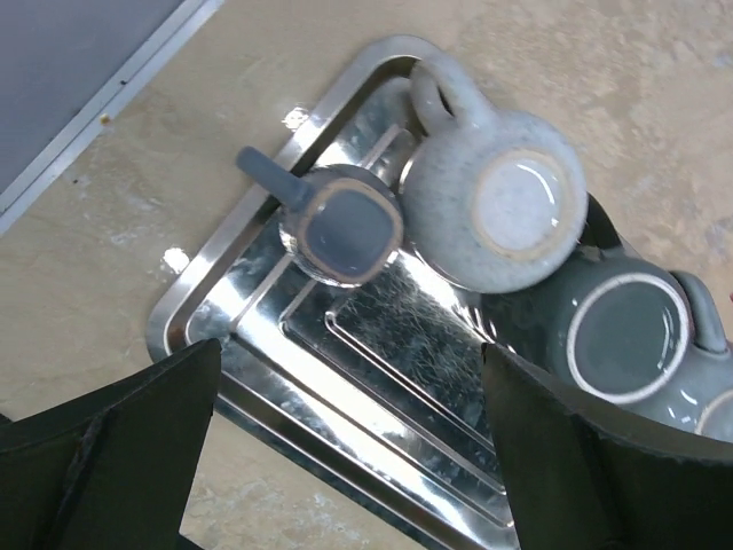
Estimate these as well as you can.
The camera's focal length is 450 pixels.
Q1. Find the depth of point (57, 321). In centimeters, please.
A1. 26.9 cm

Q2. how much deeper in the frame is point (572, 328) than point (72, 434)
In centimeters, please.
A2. 14.7 cm

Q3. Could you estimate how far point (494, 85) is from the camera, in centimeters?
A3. 28.4 cm

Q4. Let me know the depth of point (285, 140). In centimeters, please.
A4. 27.0 cm

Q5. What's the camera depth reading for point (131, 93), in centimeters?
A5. 25.7 cm

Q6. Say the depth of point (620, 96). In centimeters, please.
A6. 29.8 cm

